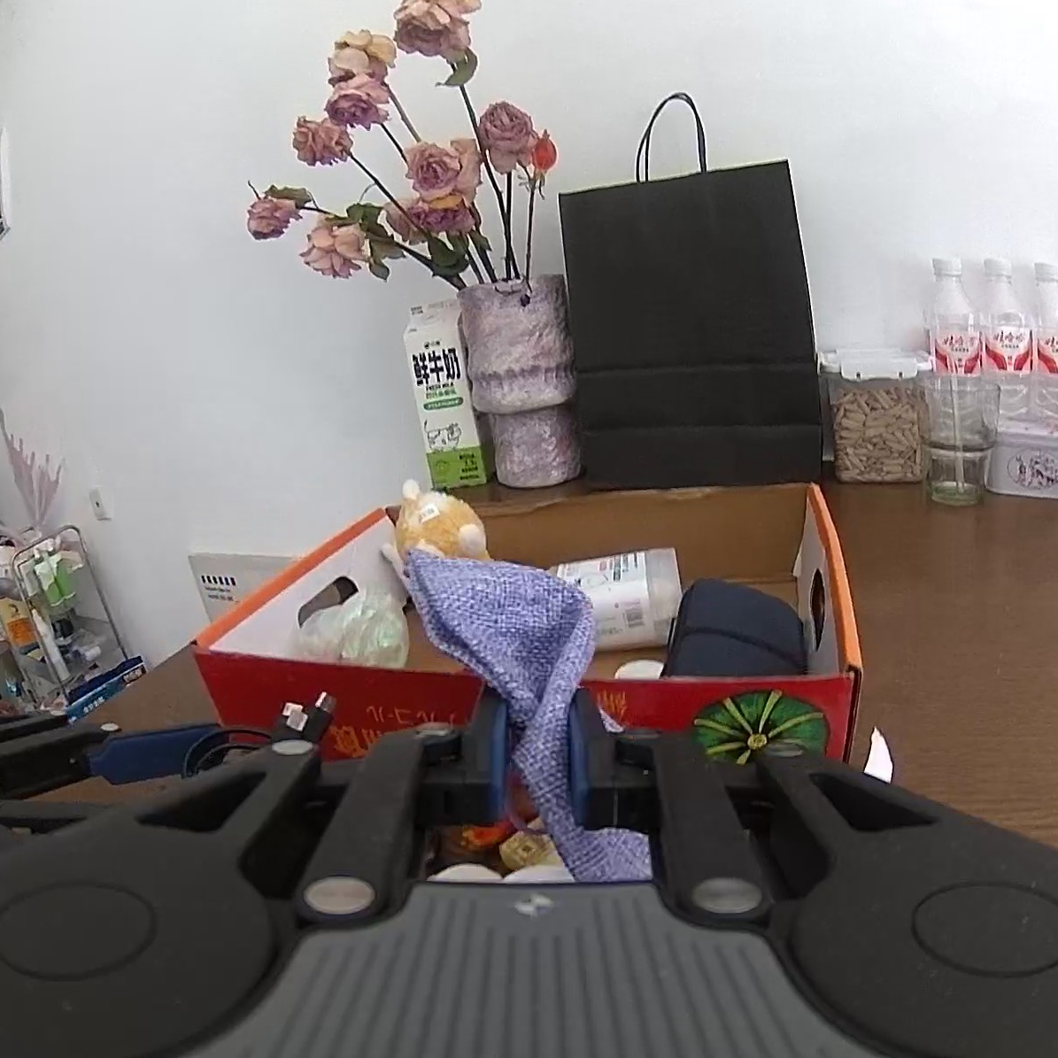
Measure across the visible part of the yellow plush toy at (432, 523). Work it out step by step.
Actual span ~ 5.1 cm
Endpoints: (395, 535), (475, 511)
Span in the image = sqrt((475 - 395)**2 + (535 - 511)**2) = 84 px
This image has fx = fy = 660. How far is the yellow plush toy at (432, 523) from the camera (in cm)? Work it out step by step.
Distance from the camera = focal length * actual span / span in the image = 660 * 5.1 / 84 = 40.1 cm
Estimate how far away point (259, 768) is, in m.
0.080
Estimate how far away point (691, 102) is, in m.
0.587
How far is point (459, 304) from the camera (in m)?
0.730
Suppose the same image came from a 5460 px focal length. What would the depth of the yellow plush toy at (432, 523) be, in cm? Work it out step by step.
Distance from the camera = focal length * actual span / span in the image = 5460 * 5.1 / 84 = 331.5 cm
